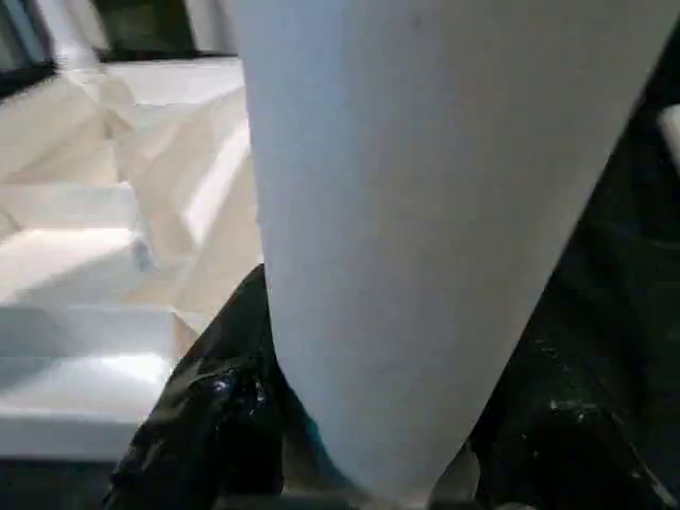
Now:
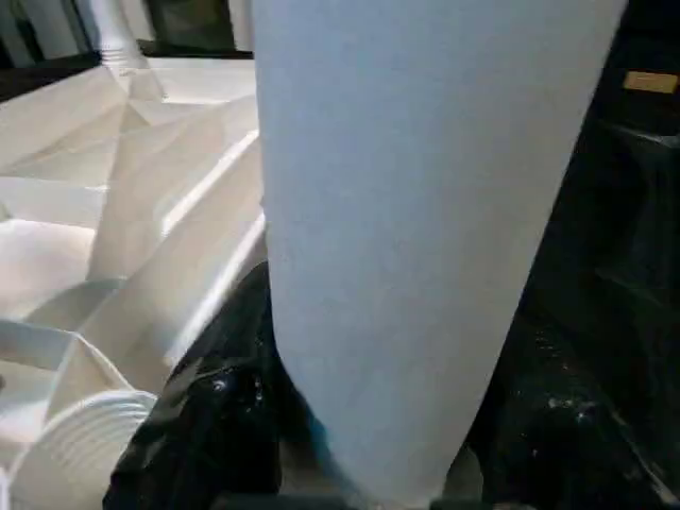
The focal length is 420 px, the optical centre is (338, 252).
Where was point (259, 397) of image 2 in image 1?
on the gripper
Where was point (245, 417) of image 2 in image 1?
on the gripper
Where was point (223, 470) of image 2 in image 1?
on the gripper
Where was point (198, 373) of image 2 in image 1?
on the gripper
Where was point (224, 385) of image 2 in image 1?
on the gripper
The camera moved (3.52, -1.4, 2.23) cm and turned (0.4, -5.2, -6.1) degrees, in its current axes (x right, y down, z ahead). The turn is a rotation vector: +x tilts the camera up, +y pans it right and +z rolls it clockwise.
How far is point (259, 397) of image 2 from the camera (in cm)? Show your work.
Match in image 1: it moves with the camera, so can't triangulate
Depth: about 6.8 cm
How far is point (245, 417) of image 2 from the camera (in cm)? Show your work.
Match in image 1: it moves with the camera, so can't triangulate
Depth: about 6.6 cm
